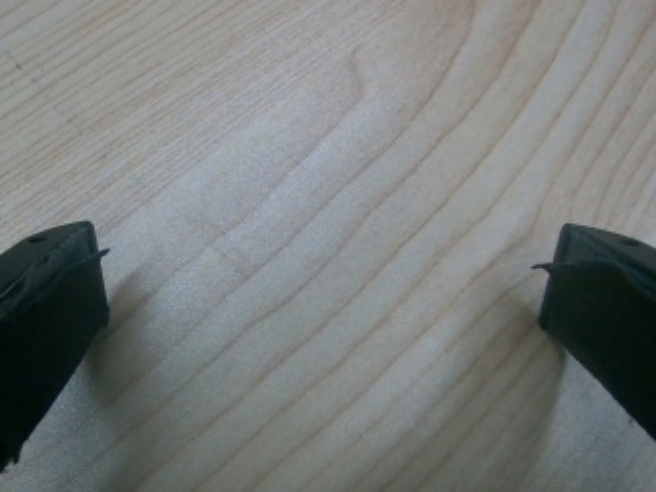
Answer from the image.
From where the picture was taken, the surface at (595,121) is about 12.4cm away.
As for the surface at (15,423) and the surface at (48,423), the farther away is the surface at (48,423).
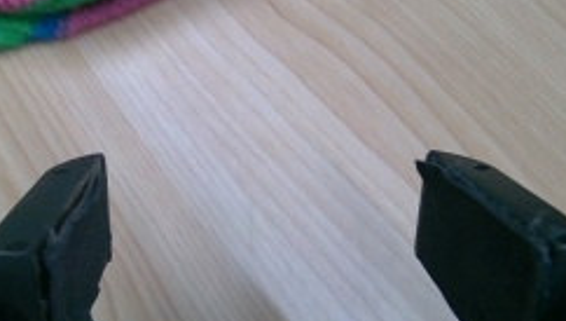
From where the picture was taken, the surface at (501,31) is about 21.5cm away.
As for the surface at (550,90) and the surface at (178,254), the farther away is the surface at (550,90).
